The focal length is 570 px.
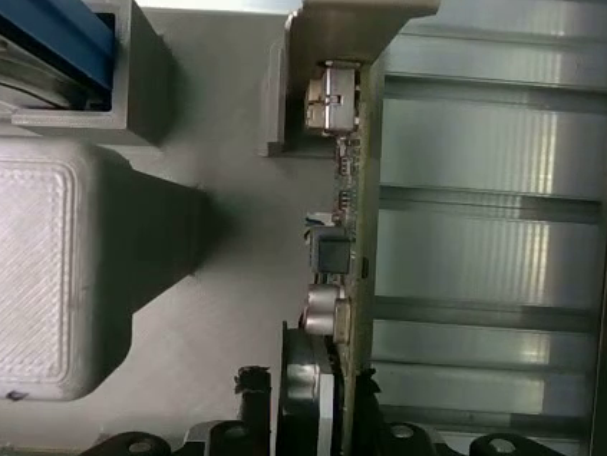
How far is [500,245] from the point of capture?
206mm

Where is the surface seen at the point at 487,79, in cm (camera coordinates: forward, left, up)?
(20.4, -6.5, 5.3)

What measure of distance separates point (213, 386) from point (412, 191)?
0.10m

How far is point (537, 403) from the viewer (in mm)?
209

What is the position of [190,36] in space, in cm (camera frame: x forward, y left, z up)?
(19.6, 4.0, 6.8)

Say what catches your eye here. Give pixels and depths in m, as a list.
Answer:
- gpu (335,244): 0.131 m

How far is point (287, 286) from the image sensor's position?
7.85 inches

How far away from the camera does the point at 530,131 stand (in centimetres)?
20.5

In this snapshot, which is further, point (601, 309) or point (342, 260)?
point (601, 309)

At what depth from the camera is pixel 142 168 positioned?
19.5 cm

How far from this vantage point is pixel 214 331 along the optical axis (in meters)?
0.20

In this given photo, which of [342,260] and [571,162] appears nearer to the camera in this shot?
[342,260]

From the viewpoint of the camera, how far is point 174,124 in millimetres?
196

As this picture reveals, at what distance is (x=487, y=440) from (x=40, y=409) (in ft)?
0.52

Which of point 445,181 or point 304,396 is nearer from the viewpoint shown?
point 304,396

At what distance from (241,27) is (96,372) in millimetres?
161

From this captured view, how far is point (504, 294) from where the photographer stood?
0.679 feet

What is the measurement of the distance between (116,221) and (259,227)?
0.437ft
